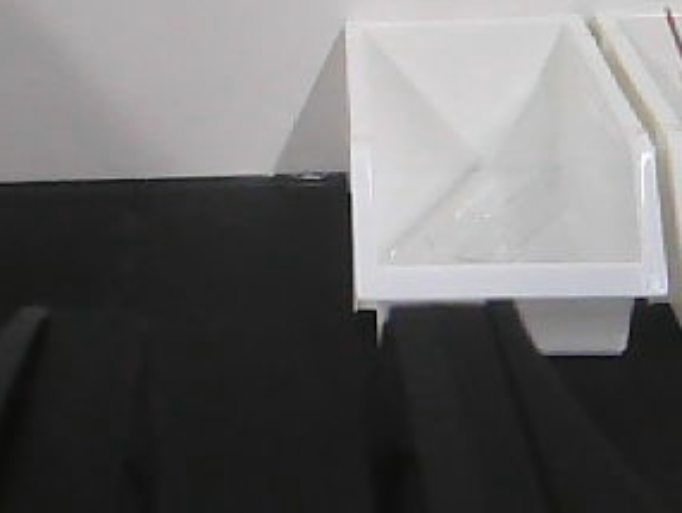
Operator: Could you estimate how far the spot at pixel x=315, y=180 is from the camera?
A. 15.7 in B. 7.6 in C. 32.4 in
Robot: C. 32.4 in
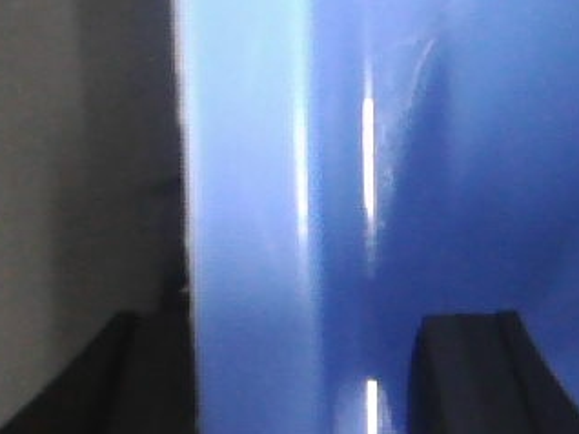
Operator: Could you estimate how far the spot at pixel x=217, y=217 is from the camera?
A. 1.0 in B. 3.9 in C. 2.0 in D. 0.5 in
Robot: B. 3.9 in
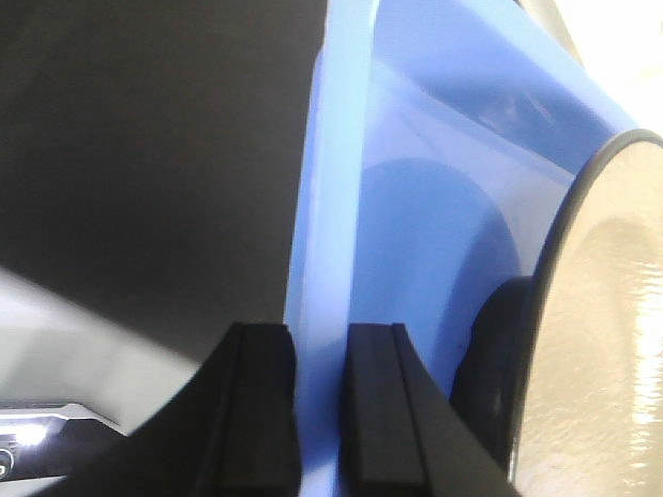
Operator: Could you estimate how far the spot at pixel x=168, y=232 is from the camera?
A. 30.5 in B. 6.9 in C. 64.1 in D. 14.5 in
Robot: D. 14.5 in
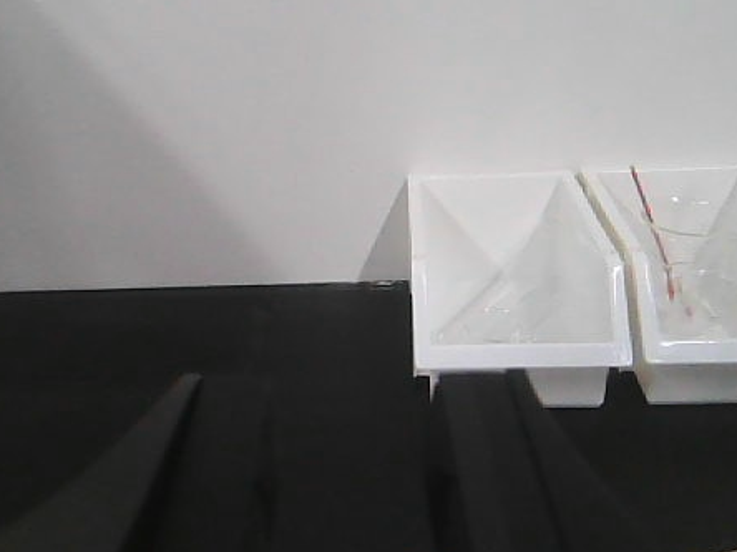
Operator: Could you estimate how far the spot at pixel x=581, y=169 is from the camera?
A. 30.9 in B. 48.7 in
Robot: A. 30.9 in
